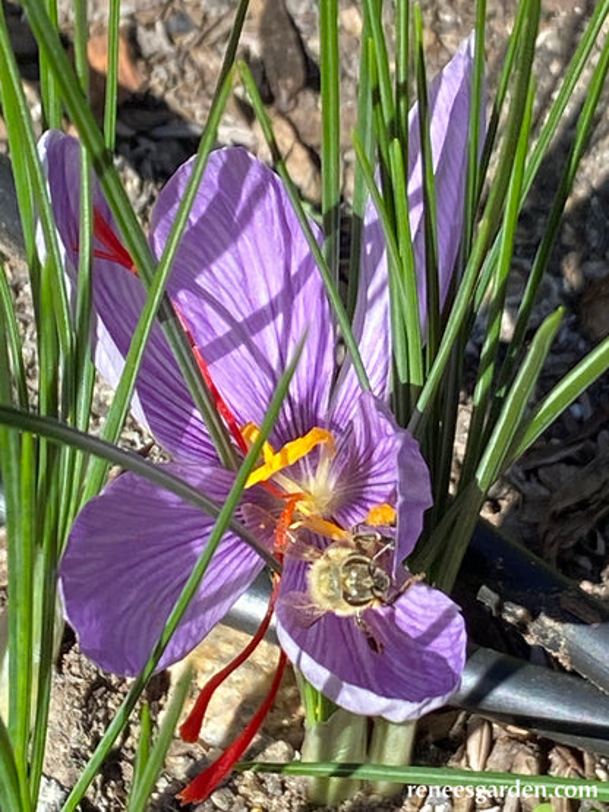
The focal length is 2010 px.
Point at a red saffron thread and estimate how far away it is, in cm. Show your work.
Location: (202, 366)
Edges: (94, 211), (246, 451)
Apparent span = sqrt((246 - 94)**2 + (451 - 211)**2) = 284 px
Real span ~ 3.4 cm
Distance = focal length * real span / apparent span = 2010 * 3.4 / 284 = 24.1 cm
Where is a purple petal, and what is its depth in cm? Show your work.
Location: (122, 315)
Edges: (43, 136), (192, 458)
Apparent span = sqrt((192 - 43)**2 + (458 - 136)**2) = 355 px
Real span ~ 4.2 cm
Distance = focal length * real span / apparent span = 2010 * 4.2 / 355 = 23.8 cm
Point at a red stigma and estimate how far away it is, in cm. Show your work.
Location: (248, 732)
Edges: (192, 802), (277, 580)
Apparent span = sqrt((277 - 192)**2 + (802 - 580)**2) = 238 px
Real span ~ 2.8 cm
Distance = focal length * real span / apparent span = 2010 * 2.8 / 238 = 23.6 cm
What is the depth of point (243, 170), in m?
0.246
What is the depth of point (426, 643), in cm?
22.8
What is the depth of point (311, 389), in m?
0.253
